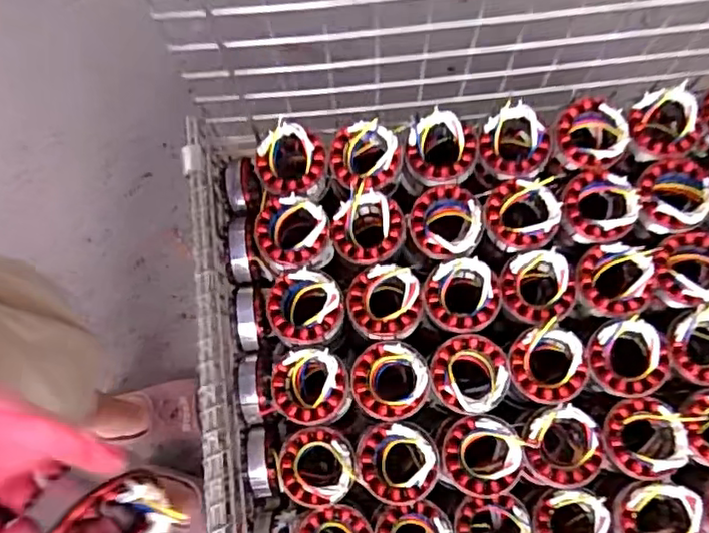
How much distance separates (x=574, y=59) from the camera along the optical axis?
2.236 ft

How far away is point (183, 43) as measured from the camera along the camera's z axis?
59.3 centimetres

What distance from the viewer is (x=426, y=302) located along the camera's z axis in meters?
0.722

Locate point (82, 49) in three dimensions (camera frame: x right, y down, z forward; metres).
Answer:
(-0.549, -0.438, 1.284)

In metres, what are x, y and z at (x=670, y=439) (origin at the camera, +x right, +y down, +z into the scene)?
(0.348, 0.190, 0.700)

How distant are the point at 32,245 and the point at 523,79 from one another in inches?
38.03

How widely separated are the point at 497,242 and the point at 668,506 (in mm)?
363

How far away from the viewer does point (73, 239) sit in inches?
48.06

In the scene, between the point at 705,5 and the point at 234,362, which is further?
the point at 234,362

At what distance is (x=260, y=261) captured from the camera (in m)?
0.802

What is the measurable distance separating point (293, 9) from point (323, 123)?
21.5 centimetres

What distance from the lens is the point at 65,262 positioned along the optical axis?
3.965 feet

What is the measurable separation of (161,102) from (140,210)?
0.220 meters

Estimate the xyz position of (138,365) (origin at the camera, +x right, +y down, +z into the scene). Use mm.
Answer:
(-390, 178, 1150)

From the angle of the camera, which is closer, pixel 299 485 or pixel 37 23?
pixel 299 485

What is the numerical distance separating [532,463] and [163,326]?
730mm

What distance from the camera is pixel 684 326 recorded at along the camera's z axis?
721 millimetres

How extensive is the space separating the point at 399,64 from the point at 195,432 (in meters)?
0.724

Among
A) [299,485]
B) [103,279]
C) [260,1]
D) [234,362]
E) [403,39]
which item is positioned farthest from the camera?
[103,279]

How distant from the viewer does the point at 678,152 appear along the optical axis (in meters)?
0.755

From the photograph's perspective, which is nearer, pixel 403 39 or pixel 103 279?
pixel 403 39

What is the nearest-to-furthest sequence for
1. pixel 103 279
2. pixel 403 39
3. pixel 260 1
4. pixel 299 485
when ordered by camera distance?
pixel 260 1 → pixel 403 39 → pixel 299 485 → pixel 103 279

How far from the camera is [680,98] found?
75.6 cm
